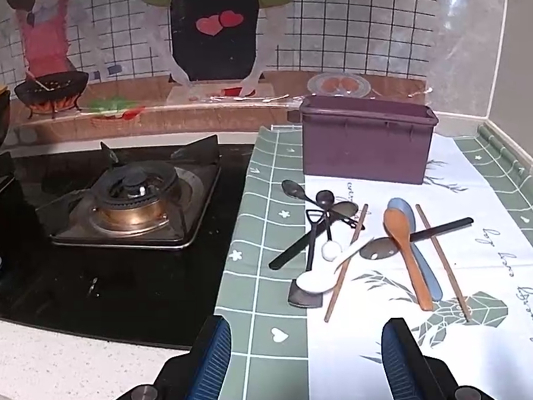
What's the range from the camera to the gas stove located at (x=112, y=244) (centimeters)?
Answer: 38.7 cm
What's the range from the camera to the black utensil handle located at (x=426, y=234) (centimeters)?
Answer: 42.5 cm
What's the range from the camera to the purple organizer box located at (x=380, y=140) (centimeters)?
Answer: 49.7 cm
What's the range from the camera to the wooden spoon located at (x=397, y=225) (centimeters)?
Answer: 41.8 cm
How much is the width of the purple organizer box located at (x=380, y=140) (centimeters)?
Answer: 18.2 cm
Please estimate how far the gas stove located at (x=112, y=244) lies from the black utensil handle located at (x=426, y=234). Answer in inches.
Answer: 14.7 in
